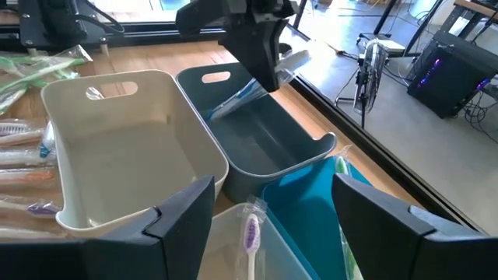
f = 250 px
- How far do I need to slide sideways to line up with the toothbrush at (251, 232)? Measure in centimetres. Return JSON. Use signs: + is left.
- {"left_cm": 1.3}
- How much further along its pointing direction must the tool tip go to reach the level of the grey-blue bin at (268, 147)? Measure in centimetres. Return JSON.
- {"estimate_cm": 25.0}
- how far till the fingertips are even with the toothbrush at (251, 232)
Measure in centimetres. Return JSON.
- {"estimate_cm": 7.3}
